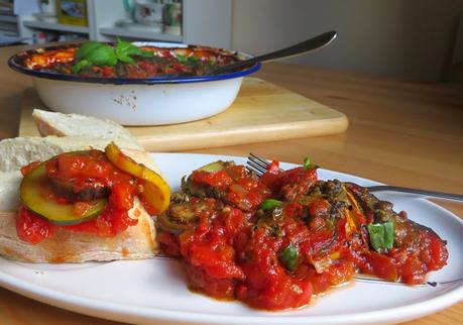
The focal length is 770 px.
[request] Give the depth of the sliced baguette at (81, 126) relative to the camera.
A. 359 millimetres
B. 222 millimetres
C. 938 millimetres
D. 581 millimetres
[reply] D
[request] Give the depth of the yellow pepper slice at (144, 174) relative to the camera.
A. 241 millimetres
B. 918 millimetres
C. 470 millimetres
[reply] C
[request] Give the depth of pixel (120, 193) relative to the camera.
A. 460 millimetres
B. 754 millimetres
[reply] A
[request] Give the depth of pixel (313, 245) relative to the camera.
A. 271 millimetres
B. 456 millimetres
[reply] B
